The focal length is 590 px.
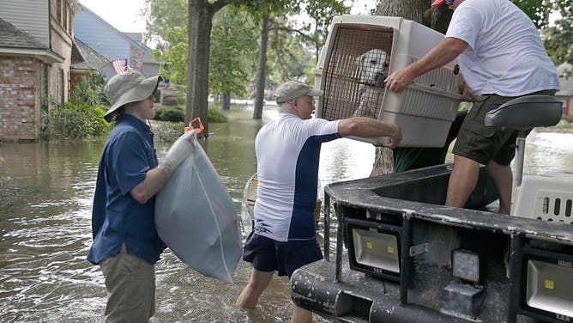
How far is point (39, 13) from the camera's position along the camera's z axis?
66.9 feet

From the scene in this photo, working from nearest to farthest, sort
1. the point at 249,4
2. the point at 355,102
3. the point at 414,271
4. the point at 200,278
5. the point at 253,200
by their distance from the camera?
the point at 414,271 < the point at 355,102 < the point at 200,278 < the point at 253,200 < the point at 249,4

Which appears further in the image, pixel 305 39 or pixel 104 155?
pixel 305 39

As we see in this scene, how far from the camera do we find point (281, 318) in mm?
4992

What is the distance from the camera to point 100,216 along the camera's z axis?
11.5 feet

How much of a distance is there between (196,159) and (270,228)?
2.97 feet

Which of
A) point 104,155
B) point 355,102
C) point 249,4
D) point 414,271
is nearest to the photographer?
point 414,271

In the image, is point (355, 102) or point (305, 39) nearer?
point (355, 102)

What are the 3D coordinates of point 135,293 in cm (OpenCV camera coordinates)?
(-85, 74, 335)

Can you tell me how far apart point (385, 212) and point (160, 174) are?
132cm

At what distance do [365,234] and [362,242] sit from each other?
0.07m

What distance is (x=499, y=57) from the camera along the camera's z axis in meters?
3.55

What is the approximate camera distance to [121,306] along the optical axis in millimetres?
3312

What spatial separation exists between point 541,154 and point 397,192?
19.2 meters

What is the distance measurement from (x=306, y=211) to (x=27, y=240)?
4.34 meters

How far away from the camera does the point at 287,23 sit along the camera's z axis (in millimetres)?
37969

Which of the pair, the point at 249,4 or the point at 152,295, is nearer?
the point at 152,295

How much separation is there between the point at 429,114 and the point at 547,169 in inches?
504

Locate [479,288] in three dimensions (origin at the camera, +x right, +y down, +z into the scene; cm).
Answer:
(82, 53, 250)

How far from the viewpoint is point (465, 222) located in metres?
2.37

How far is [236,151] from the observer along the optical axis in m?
17.9

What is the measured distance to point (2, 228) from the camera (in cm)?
757

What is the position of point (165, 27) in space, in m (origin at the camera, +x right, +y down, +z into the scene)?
(-10.99, -12.08, 53.72)
